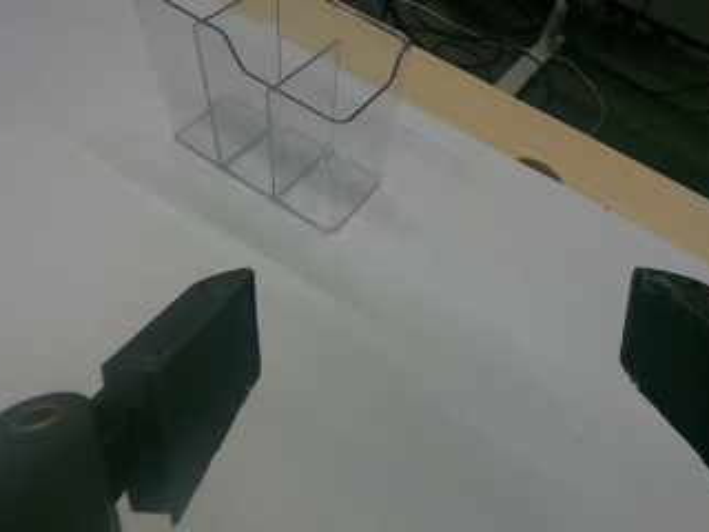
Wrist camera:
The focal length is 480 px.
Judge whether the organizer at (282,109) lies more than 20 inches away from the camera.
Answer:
no
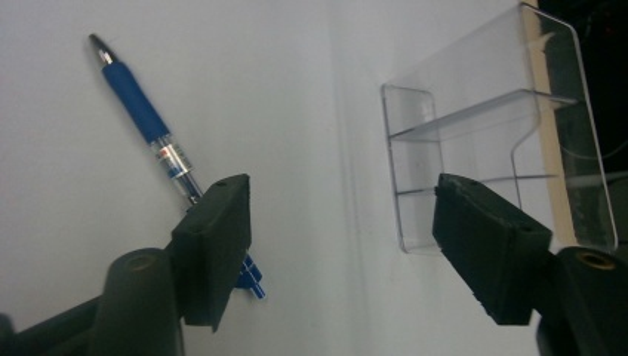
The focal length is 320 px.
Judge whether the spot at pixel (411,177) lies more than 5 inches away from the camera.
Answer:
yes
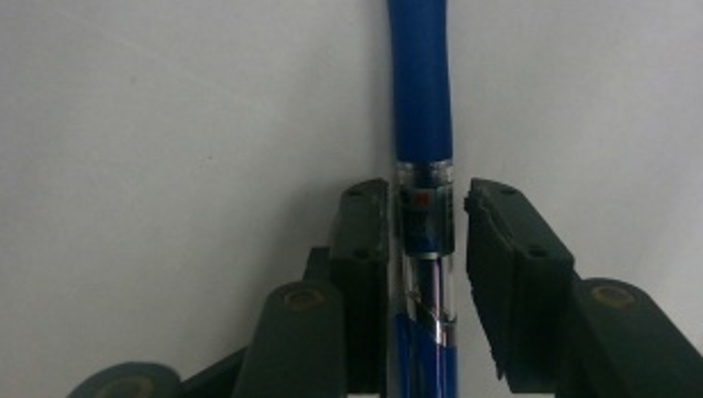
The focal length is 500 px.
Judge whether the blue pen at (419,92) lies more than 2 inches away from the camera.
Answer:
yes
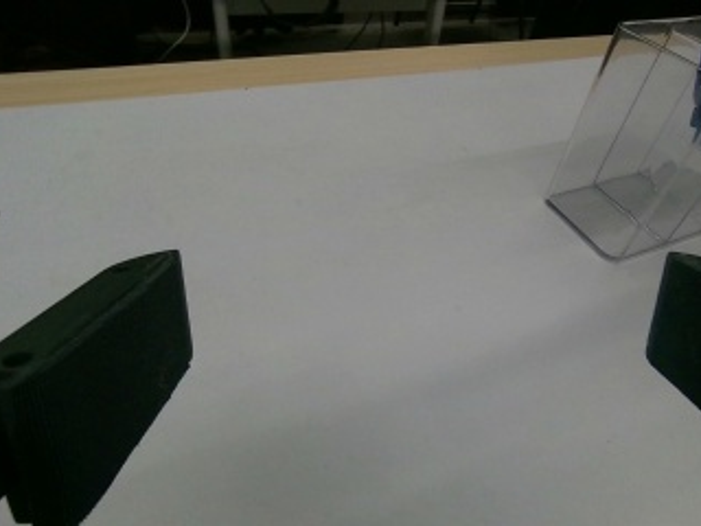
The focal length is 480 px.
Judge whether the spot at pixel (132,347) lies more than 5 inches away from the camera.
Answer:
no
